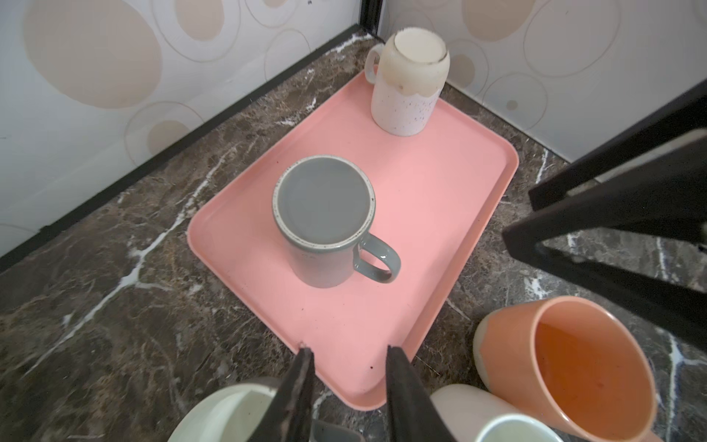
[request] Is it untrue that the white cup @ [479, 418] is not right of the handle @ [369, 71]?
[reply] yes
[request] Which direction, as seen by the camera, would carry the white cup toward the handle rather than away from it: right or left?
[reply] left
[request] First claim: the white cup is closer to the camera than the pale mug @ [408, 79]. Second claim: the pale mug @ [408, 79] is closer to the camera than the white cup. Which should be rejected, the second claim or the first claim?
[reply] the second claim
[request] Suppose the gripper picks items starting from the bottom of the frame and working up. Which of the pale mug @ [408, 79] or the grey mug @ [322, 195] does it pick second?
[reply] the pale mug
